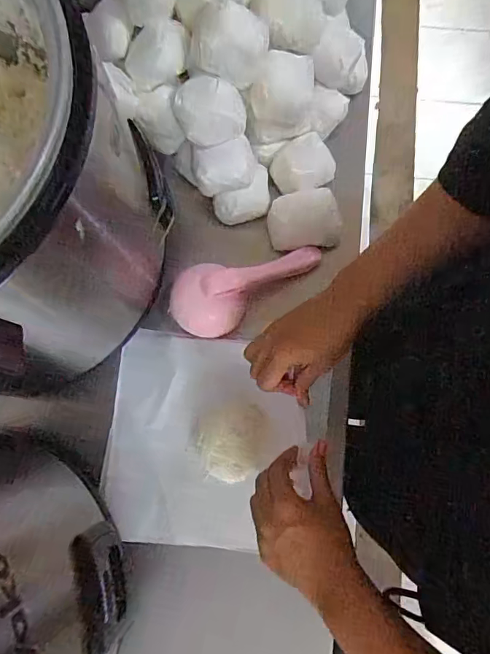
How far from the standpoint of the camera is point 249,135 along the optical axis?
1.928 feet

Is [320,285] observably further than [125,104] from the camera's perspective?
Yes

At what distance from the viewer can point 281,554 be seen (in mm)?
429

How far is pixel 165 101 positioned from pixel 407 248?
34.6 centimetres

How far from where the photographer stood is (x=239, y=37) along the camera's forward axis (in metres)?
0.501

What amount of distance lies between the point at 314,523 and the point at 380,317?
212mm

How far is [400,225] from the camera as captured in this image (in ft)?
1.424

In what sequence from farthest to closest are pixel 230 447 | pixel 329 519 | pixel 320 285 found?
pixel 320 285
pixel 230 447
pixel 329 519

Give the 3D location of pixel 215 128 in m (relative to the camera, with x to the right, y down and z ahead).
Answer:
(-0.036, -0.242, 0.556)

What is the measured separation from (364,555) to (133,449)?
1.181 feet

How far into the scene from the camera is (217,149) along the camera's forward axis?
1.864 ft

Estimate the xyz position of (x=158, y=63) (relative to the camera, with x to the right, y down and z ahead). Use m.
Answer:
(-0.103, -0.314, 0.544)

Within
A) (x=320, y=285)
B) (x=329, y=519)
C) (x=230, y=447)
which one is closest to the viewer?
(x=329, y=519)

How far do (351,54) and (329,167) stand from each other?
0.463ft

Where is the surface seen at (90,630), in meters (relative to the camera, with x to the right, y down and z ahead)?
(-0.143, 0.280, 0.422)

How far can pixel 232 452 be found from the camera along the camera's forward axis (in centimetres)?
52.9

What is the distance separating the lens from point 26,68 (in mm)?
469

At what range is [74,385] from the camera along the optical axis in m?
0.527

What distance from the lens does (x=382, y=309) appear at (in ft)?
1.536

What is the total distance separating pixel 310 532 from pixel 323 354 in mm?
175

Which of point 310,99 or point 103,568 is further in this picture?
point 310,99

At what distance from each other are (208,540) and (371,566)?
247 mm
